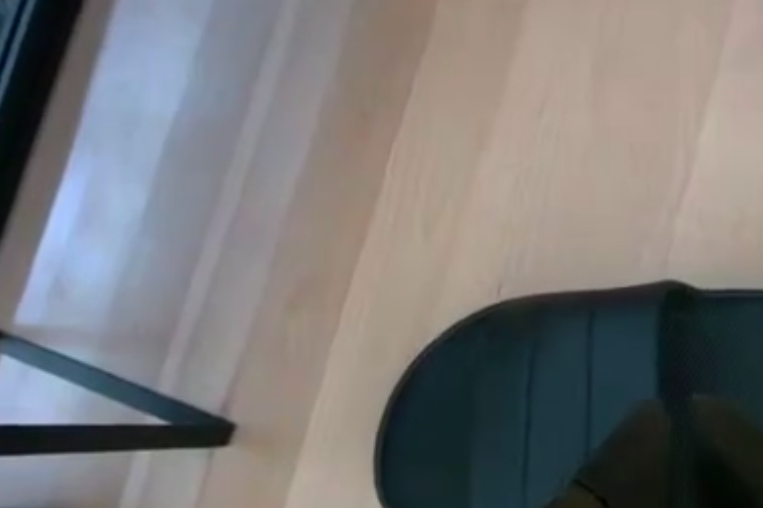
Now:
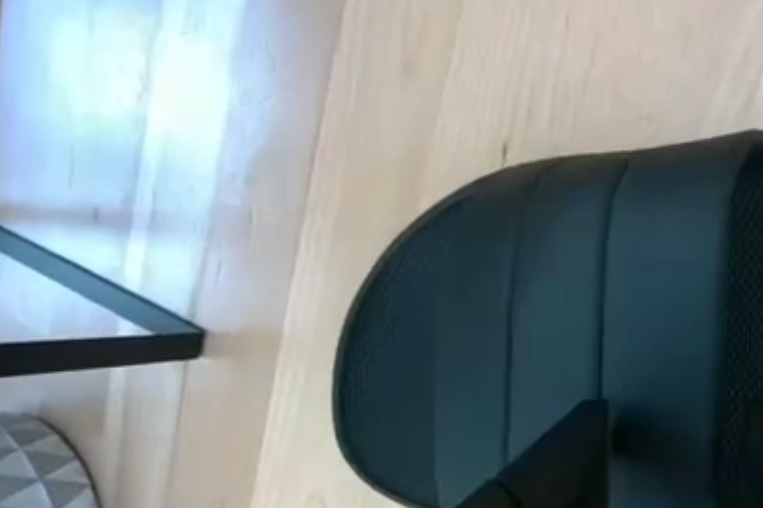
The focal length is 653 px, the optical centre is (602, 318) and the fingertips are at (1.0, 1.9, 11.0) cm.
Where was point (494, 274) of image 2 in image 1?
[520, 363]
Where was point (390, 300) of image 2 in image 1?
[428, 388]
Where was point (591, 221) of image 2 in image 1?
[580, 335]
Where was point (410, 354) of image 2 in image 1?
[442, 424]
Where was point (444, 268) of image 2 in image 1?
[480, 362]
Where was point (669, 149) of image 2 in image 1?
[618, 290]
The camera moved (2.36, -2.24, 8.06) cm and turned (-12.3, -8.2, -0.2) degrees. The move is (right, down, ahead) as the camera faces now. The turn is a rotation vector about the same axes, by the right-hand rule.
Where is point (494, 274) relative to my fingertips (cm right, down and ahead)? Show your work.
Match in image 1: (520, 363)
Lens distortion: small
Without the rotation = (520, 363) rotated by (12.3, 8.2, 0.2) degrees = (614, 222)
Shift in x = 614 − 494 = 120 px
Pixels from centre = 614 − 602 = 12 px
Depth = (focal length × move right − pixels from centre × move ahead) / shift = (653 × 2.36 − 12 × 8.06) / 120 = (1541.08 − 96.72) / 120 = 1444.36 / 120 = 12.0 cm
Right of the camera = (x − centre x) × depth / focal length = (494 − 602) × 12.0 / 653 = -2.0 cm
Down from the camera = (y − centre y) × depth / focal length = (274 − 318) × 12.0 / 653 = -0.8 cm
From the fingertips = (right, down, depth) − fingertips = (-2.0, -0.8, 12.0) − (1.0, 1.9, 11.0) = (-3.0, -2.7, 1.0) cm
If I closed now, would that point be between the fingertips? no
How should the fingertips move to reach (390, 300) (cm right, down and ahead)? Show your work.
Match in image 1: (428, 388)
Lens distortion: small
Without the rotation = (428, 388) rotated by (12.3, 8.2, 0.2) degrees = (525, 247)
Shift in x = 525 − 390 = 135 px
Pixels from centre = 525 − 602 = -77 px
Depth = (focal length × move right − pixels from centre × move ahead) / shift = (653 × 2.36 − (-77) × 8.06) / 135 = (1541.08 − (-620.62)) / 135 = 2161.7 / 135 = 16.0 cm
Right of the camera = (x − centre x) × depth / focal length = (390 − 602) × 16.0 / 653 = -5.2 cm
Down from the camera = (y − centre y) × depth / focal length = (300 − 318) × 16.0 / 653 = -0.4 cm
From the fingertips = (right, down, depth) − fingertips = (-5.2, -0.4, 16.0) − (1.0, 1.9, 11.0) = (-6.2, -2.3, 5.0) cm
If I closed now, would that point be between the fingertips? no
